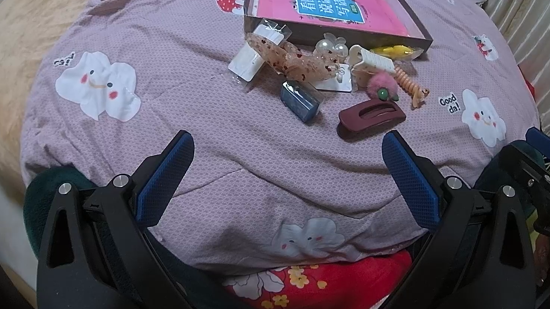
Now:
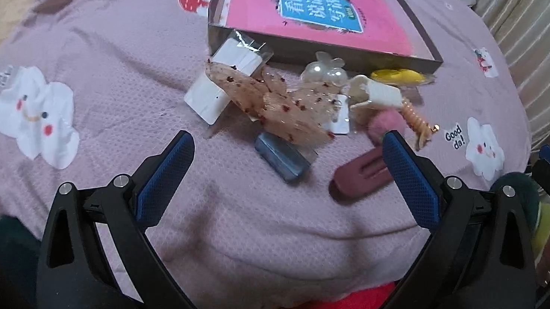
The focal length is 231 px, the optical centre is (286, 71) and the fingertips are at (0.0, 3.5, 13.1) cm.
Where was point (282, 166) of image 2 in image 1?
[300, 108]
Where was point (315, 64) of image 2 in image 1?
[323, 41]
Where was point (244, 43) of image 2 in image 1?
[271, 27]
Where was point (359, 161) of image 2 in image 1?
[358, 107]
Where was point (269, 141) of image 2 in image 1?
[290, 87]
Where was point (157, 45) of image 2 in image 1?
[205, 33]
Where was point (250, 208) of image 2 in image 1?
[277, 136]
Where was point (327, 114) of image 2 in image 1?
[332, 73]
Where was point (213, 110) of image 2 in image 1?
[250, 71]
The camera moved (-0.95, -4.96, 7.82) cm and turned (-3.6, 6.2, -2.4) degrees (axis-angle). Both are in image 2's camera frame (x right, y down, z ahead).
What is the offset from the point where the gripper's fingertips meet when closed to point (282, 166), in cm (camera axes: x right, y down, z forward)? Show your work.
Same point in image 1: (300, 108)
Lens distortion: too large to triangulate
Estimated depth ≈ 16.2 cm
Right of the camera ≈ -0.3 cm
Down from the camera ≈ 7.2 cm
Offset = (right, down, depth) - fingertips = (-0.3, 7.2, 16.2) - (0.0, 3.5, 13.1) = (-0.3, 3.7, 3.1) cm
Between the fingers? no
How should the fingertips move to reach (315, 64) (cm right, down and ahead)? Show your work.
Same point in image 1: (323, 41)
Lens distortion: small
With the camera's turn undone = (323, 41) rotated by (3.6, -6.2, 2.4) degrees = (299, 28)
Disparity in y = 28 - 64 = -36 px
Pixels from centre = 28 - 71 = -43 px
Depth = (focal length × move down - pixels from centre × move ahead) / disparity = (231 × (-4.96) - (-43) × 7.82) / (-36) = (-1145.76 - (-336.26)) / (-36) = -809.5 / (-36) = 22.5 cm
Right of the camera = (x - centre x) × depth / focal length = (315 - 286) × 22.5 / 231 = 2.8 cm
Down from the camera = (y - centre y) × depth / focal length = (64 - 71) × 22.5 / 231 = -0.7 cm
Offset = (right, down, depth) - fingertips = (2.8, -0.7, 22.5) - (0.0, 3.5, 13.1) = (2.8, -4.2, 9.4) cm
Between the fingers? no
